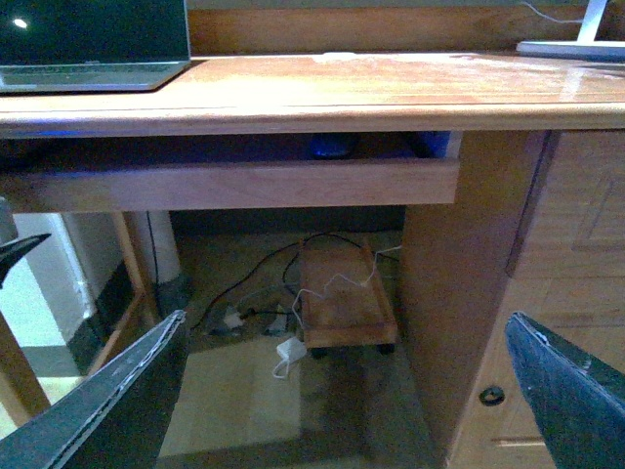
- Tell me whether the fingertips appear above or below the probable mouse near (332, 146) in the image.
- Below.
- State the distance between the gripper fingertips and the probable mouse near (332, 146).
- Around 32.8 centimetres.
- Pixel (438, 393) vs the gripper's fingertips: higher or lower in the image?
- Lower.
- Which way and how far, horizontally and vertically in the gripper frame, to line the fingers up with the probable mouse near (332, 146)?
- Right: 1.1 centimetres, down: 4.9 centimetres.
